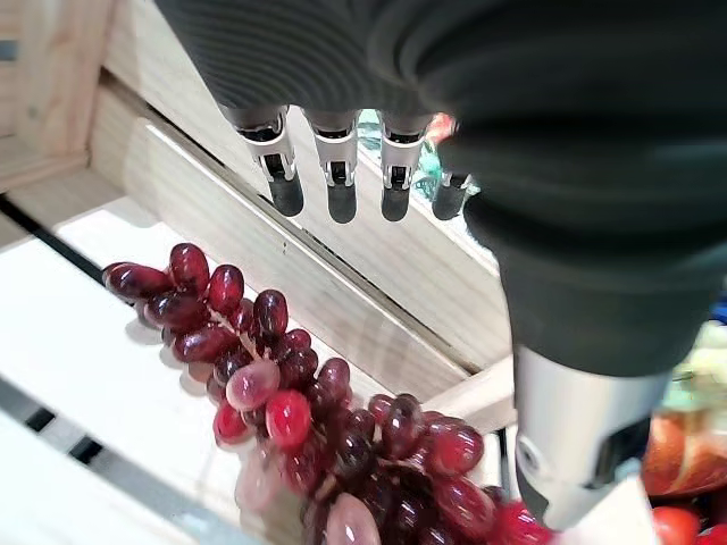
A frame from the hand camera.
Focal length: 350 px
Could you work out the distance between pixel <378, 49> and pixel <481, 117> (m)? Straight line: 0.019 m.
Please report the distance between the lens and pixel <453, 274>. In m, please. Somewhere near 0.230 m.
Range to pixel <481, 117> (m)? Around 0.050 m.
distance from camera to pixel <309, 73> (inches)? Its depth is about 2.7 in.
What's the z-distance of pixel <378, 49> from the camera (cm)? Pixel <378, 49> sits about 5.4 cm away.
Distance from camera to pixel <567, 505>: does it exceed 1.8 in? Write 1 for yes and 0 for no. 1
